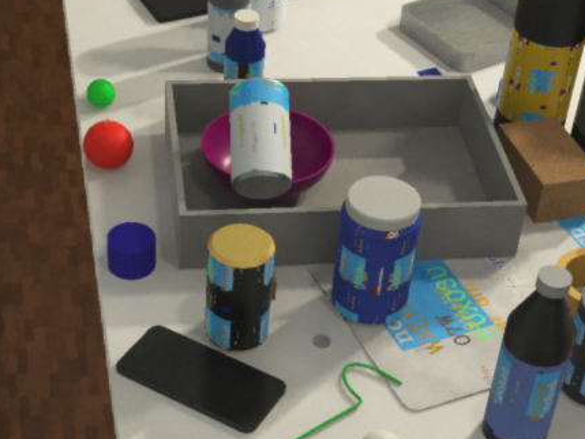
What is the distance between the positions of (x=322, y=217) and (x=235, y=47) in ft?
1.01

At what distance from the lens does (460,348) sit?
4.424ft

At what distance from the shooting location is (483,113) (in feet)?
5.11

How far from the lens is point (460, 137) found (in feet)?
5.39

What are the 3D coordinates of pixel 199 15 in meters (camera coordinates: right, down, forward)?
(-0.131, -0.289, 1.843)

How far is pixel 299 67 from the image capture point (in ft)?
5.76

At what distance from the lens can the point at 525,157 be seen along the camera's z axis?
1.52 metres

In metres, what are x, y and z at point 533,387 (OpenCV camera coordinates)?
(0.220, 0.153, 1.184)

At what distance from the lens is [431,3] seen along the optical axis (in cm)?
186.9

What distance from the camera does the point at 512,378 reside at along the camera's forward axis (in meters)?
1.19

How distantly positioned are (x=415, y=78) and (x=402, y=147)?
0.09 m

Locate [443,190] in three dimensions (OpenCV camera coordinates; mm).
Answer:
(181, -35, 1554)

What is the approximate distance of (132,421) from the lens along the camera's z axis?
124.2 centimetres

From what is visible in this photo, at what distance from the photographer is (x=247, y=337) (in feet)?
4.30
